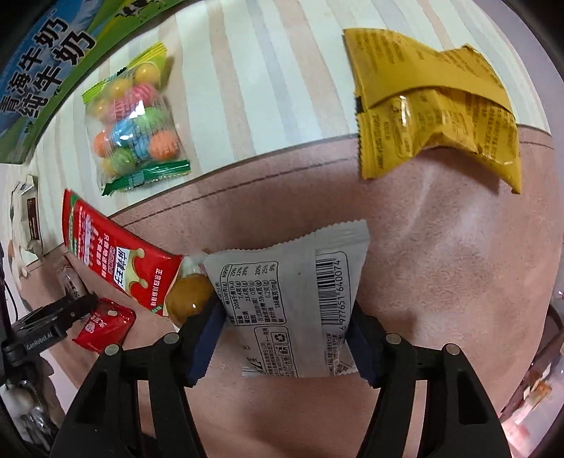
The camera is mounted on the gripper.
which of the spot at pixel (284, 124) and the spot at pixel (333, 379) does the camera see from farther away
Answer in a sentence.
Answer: When the spot at pixel (284, 124) and the spot at pixel (333, 379) are compared by camera distance, the farther is the spot at pixel (333, 379).
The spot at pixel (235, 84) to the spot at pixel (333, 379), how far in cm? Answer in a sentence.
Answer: As the crow flies, the spot at pixel (235, 84) to the spot at pixel (333, 379) is 17.9 centimetres.
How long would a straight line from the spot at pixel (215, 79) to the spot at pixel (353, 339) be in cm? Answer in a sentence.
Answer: The spot at pixel (215, 79) and the spot at pixel (353, 339) sit about 13.6 centimetres from each other.
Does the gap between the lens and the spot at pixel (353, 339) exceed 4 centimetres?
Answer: Yep.
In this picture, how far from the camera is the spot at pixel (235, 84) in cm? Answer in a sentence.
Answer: From where the picture was taken, the spot at pixel (235, 84) is about 8.0 centimetres away.
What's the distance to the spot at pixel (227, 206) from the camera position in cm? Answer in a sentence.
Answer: The camera sees the spot at pixel (227, 206) at a depth of 10.0 centimetres.
